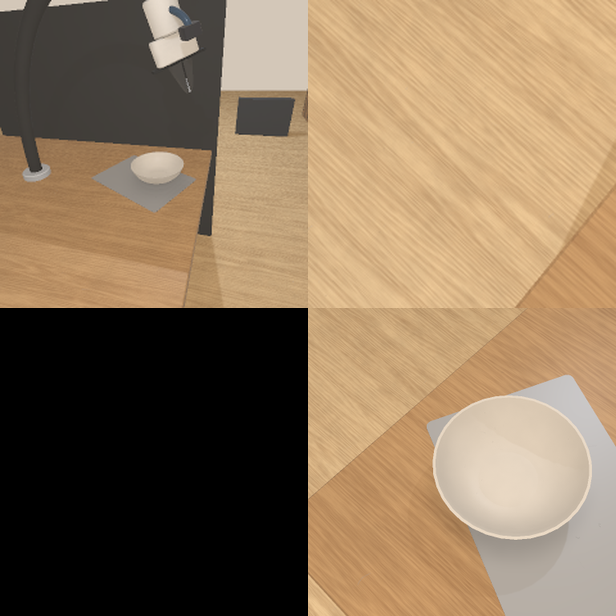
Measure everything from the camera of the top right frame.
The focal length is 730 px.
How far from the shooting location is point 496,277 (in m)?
1.29

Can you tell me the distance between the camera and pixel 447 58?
4.172 ft

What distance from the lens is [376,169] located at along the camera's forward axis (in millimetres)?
1359

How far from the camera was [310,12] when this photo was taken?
4.513 ft

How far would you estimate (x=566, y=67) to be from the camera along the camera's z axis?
118.4 cm

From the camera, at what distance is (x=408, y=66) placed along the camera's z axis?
1.30 metres
